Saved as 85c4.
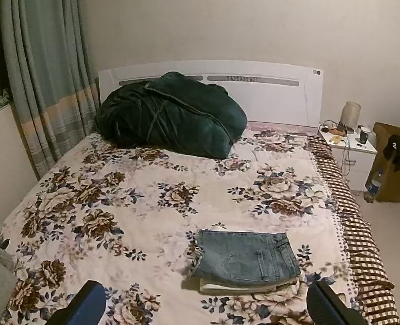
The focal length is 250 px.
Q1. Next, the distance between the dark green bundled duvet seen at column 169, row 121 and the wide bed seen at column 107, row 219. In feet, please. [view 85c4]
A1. about 2.3 ft

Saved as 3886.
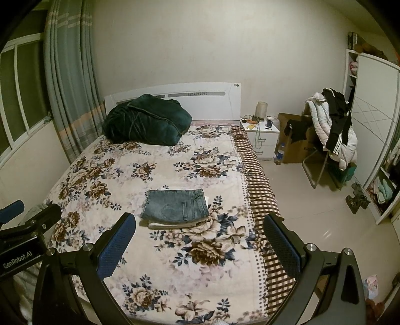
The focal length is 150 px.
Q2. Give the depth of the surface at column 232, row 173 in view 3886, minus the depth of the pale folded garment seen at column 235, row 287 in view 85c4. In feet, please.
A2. 1.3 ft

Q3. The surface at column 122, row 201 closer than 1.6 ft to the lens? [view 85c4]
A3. no

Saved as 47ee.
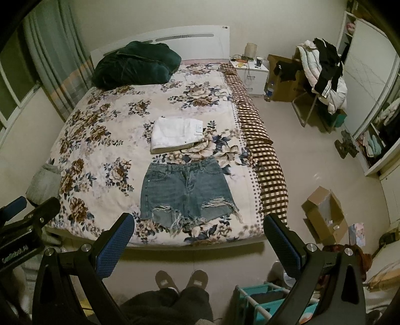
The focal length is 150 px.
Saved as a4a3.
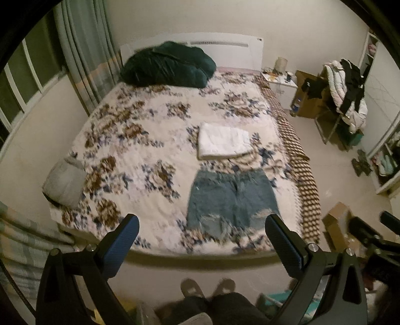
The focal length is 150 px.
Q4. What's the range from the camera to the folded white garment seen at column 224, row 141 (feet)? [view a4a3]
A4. about 3.0 ft

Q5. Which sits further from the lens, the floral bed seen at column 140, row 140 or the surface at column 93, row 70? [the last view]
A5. the surface at column 93, row 70

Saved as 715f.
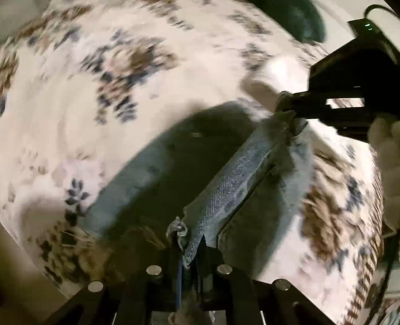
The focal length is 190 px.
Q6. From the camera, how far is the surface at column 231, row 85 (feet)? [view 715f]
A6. about 1.2 ft

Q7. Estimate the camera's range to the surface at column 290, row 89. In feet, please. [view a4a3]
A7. about 5.0 ft

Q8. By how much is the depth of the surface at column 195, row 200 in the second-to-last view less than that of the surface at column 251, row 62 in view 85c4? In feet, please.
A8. 3.4 ft

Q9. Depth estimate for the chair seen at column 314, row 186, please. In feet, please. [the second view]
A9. about 4.9 ft

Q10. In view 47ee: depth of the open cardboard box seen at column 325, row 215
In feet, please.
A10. about 3.0 ft

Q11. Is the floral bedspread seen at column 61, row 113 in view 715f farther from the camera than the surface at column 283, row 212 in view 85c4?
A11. no

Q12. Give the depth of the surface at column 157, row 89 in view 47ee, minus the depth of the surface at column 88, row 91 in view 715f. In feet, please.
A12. 3.1 ft

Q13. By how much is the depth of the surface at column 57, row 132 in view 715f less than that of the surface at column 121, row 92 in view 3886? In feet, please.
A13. 5.0 ft

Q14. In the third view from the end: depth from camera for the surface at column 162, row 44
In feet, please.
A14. about 4.5 ft

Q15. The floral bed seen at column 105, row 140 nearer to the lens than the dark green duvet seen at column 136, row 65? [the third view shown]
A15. yes

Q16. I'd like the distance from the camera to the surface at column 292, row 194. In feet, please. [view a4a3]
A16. about 2.4 ft

